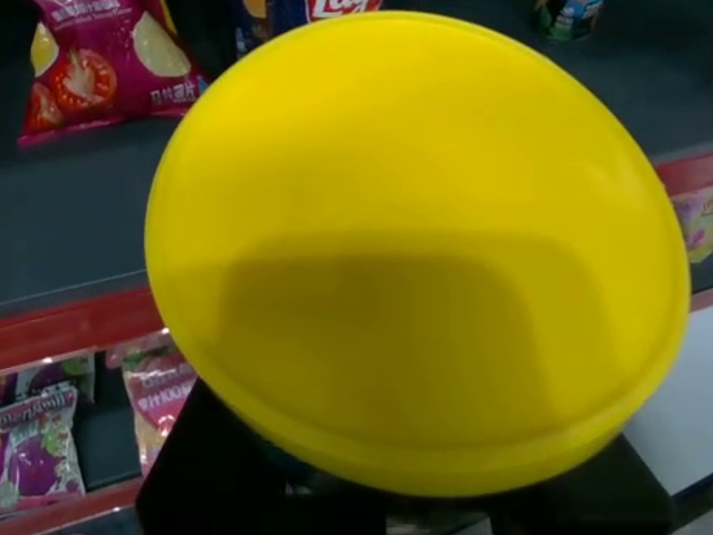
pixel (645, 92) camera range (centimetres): 49.4
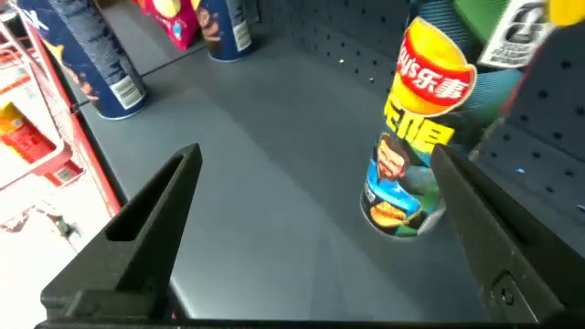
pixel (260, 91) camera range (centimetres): 37.1
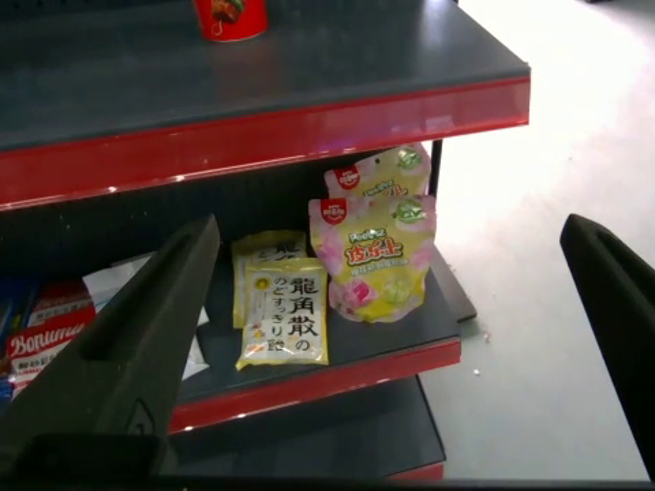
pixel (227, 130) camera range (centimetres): 33.2
